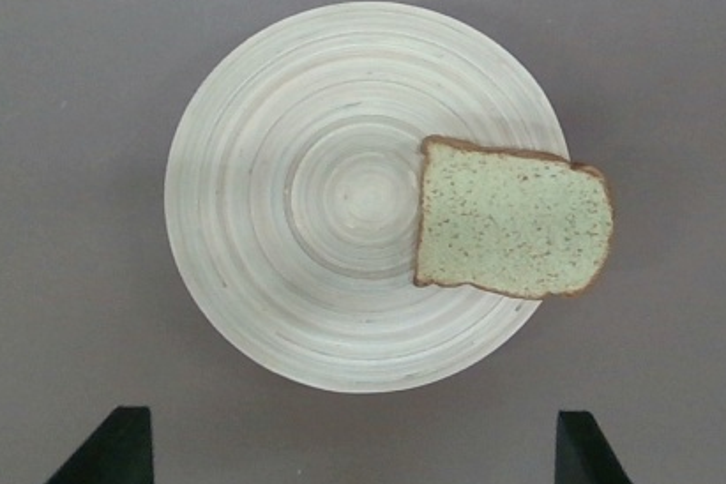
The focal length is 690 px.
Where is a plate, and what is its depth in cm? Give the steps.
Location: (292, 182)
Endpoints: (324, 387), (396, 3)
Span in the image = √((396 − 324)² + (387 − 3)²) = 391 px
True span ≈ 30.0 cm
Depth = focal length × true span / span in the image = 690 × 30.0 / 391 = 52.9 cm
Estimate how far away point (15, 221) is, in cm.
52.2
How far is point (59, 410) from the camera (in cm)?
55.8
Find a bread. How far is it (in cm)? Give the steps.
Location: (514, 223)
Endpoints: (421, 210), (610, 234)
Span in the image = √((610 − 421)² + (234 − 210)²) = 191 px
True span ≈ 13.8 cm
Depth = focal length × true span / span in the image = 690 × 13.8 / 191 = 49.9 cm
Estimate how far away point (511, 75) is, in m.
0.489
